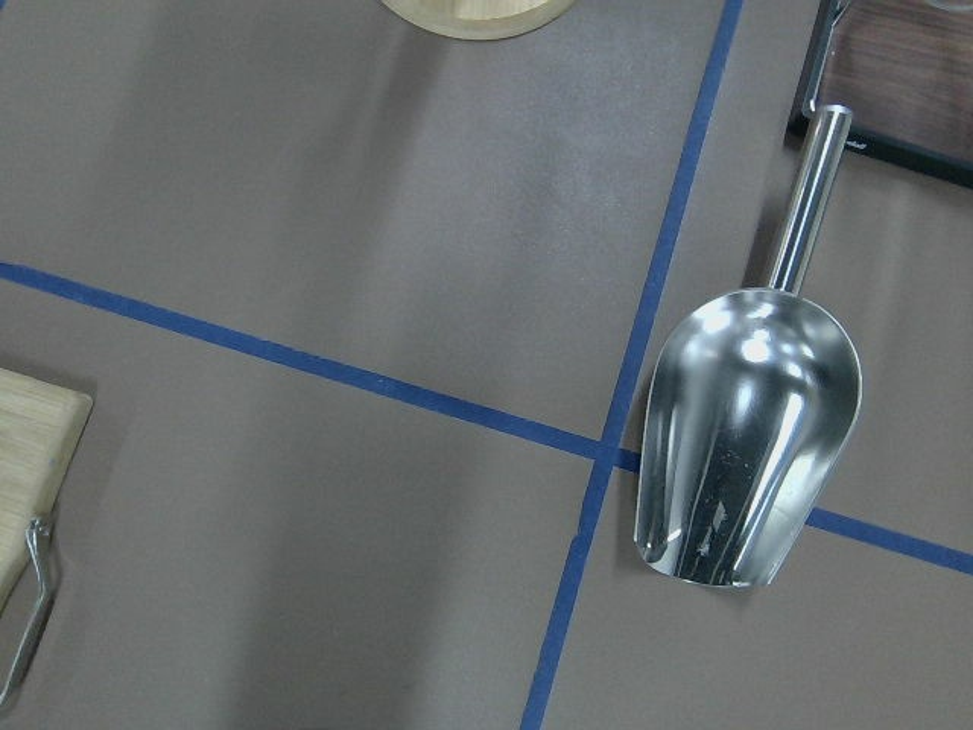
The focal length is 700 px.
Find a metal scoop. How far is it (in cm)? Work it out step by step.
Pixel: (754, 396)
Endpoints: (696, 311), (860, 393)
Span in the image = √((860 - 696)² + (393 - 311)²) = 183 px
True span ≈ 8.3 cm
Depth = focal length · true span / span in the image = 700 · 8.3 / 183 = 31.7 cm
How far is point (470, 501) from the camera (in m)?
0.36
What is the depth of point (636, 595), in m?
0.35
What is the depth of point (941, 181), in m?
0.39
